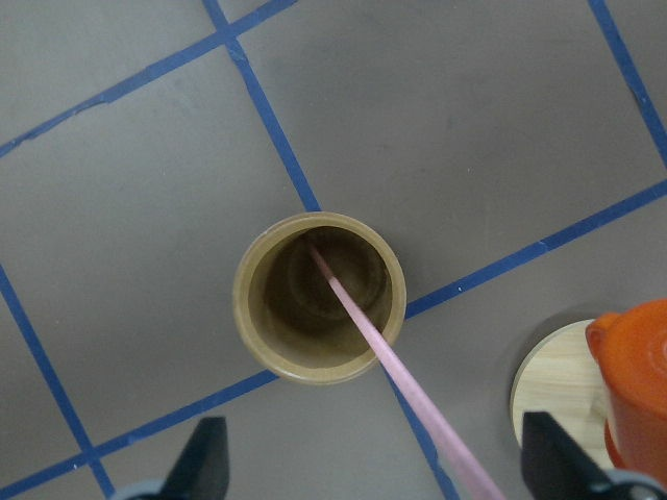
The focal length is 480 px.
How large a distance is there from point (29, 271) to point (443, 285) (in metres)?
0.311

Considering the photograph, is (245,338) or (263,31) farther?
(263,31)

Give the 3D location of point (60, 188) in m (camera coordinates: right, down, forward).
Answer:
(-0.209, -0.044, 0.360)

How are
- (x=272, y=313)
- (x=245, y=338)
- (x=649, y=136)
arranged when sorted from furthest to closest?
(x=649, y=136)
(x=272, y=313)
(x=245, y=338)

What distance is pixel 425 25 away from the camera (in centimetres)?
33.7

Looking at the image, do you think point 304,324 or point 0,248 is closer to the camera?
point 304,324

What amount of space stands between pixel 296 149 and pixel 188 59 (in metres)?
0.102

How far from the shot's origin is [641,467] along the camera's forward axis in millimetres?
213

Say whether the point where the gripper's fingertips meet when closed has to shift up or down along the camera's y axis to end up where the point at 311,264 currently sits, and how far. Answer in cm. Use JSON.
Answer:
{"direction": "up", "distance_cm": 4.8}

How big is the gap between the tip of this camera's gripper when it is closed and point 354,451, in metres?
0.219

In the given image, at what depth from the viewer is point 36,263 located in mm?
364

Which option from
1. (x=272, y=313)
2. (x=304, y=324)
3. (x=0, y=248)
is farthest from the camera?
(x=0, y=248)

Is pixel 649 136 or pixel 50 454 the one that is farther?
pixel 50 454

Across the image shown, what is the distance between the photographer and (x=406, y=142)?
343 millimetres

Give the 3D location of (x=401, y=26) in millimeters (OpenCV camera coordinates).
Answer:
(44, -155, 338)

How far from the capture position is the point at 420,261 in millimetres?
347

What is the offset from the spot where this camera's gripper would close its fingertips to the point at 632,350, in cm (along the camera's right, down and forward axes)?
(11.4, -1.6, 4.5)

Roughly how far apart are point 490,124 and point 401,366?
207 millimetres

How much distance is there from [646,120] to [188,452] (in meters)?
0.356

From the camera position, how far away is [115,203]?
0.358 m

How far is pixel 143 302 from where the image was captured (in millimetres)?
361

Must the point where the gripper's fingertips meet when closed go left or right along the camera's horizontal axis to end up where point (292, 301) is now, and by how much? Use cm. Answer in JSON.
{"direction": "left", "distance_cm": 4.3}

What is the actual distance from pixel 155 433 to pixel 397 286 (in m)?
0.253

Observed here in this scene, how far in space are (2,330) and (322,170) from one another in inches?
10.85

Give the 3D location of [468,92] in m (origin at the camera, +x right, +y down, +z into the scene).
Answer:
(0.090, -0.109, 0.338)

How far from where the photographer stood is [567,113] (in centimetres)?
33.5

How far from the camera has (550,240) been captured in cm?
34.1
